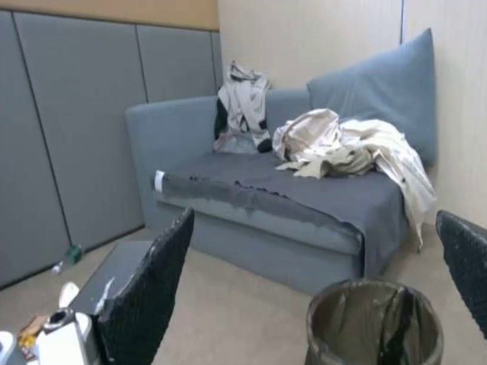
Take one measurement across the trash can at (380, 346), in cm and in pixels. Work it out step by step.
Physical span ≈ 22.9 cm
Endpoints: (308, 345), (442, 347)
Apparent span = √((442 - 308)² + (347 - 345)²) = 134 px
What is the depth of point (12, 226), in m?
1.409
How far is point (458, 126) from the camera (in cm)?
138.4
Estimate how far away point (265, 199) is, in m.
1.146
